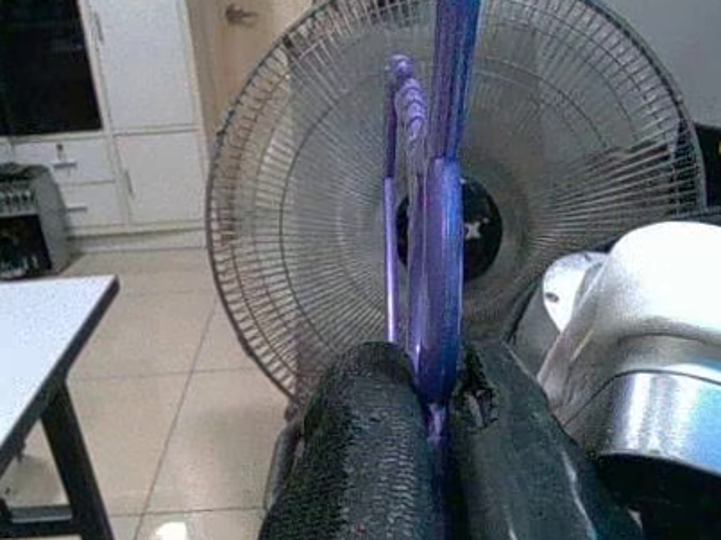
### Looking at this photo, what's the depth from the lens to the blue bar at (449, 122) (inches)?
3.2 in

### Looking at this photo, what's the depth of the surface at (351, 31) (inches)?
14.8 in

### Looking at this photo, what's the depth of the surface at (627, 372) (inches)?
3.7 in

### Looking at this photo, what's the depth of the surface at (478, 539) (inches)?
2.4 in

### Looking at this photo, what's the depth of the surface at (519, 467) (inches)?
2.5 in

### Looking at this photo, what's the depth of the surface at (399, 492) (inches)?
2.4 in

